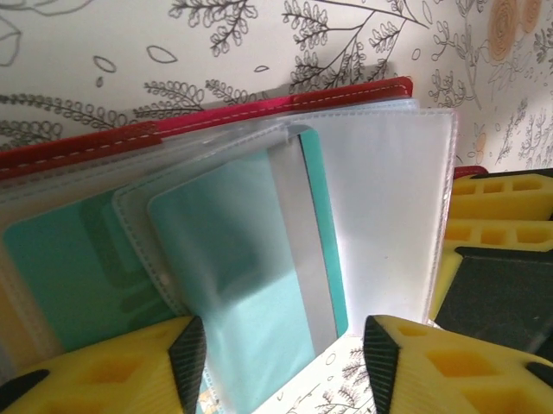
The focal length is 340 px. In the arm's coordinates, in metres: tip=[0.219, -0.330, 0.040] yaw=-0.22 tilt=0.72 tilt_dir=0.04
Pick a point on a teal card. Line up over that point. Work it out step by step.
Teal card: pixel (251, 285)
Going straight down, the gripper lands at: (264, 315)
Offset right in the picture ~ -0.005 m
Offset up in the picture ~ 0.012 m
Picture right, in the arm's axes = (cos(yaw), sin(yaw)) = (cos(-0.22), sin(-0.22)) = (0.976, -0.218)
Picture up, in the arm's axes = (-sin(yaw), cos(yaw)) = (0.218, 0.976)
Move = offset right * picture right + offset up * picture up = -0.005 * (0.976, -0.218) + 0.012 * (0.218, 0.976) = (-0.002, 0.013) m
Target = tip + move = (0.219, -0.330) + (-0.002, 0.013) = (0.217, -0.317) m
Length of the move = sqrt((-0.002)**2 + 0.013**2) = 0.013 m
Already lined up (within 0.02 m)? 0.013 < 0.02, so yes
